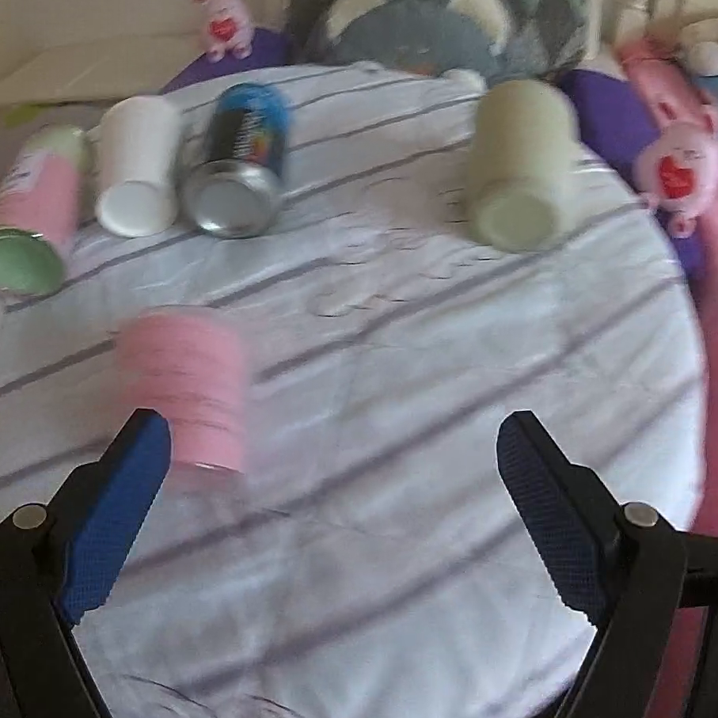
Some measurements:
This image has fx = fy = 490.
Prompt: Which half of the photo should I crop off to keep the pink cup at pixel (180,359), right or left?
a. right
b. left
Response: a

Prompt: If the white paper cup at pixel (140,134) were slid straight up to the top edge of the photo, would it still be in the right half?
a. yes
b. no
Response: b

Prompt: Would you be wrong to say the pink cup at pixel (180,359) is in neither the centre nor the left of the picture?
a. no
b. yes
Response: b

Prompt: Towing the white paper cup at pixel (140,134) and the pink cup at pixel (180,359) away from the lens together, is the pink cup at pixel (180,359) the trailing one?
a. no
b. yes
Response: b

